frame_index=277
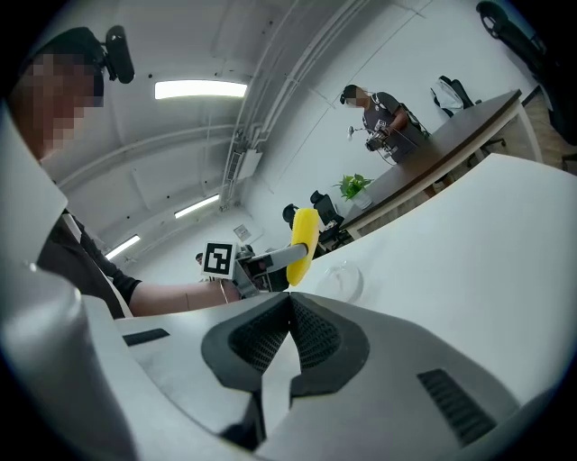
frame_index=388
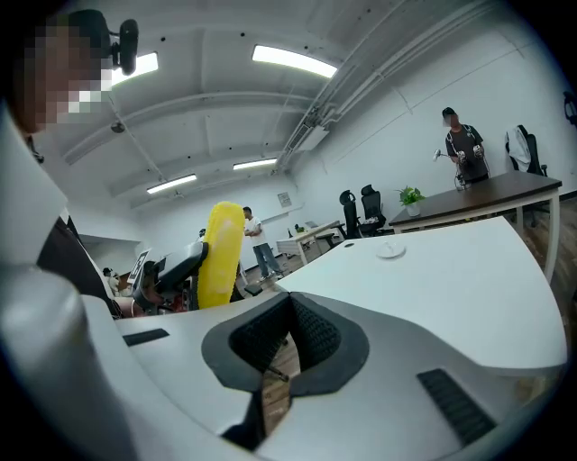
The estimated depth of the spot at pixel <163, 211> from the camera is 11.6 feet.
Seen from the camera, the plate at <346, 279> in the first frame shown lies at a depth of 1.0 feet.
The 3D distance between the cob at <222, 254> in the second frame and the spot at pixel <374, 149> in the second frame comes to 11.3 feet.
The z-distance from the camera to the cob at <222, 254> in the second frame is 0.5 feet.
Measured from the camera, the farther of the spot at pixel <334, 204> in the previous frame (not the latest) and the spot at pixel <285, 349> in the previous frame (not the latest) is the spot at pixel <334, 204> in the previous frame (not the latest).
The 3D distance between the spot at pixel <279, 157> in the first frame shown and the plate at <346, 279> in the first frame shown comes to 11.5 feet.
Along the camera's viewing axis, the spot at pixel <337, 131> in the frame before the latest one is 7.1 feet out.
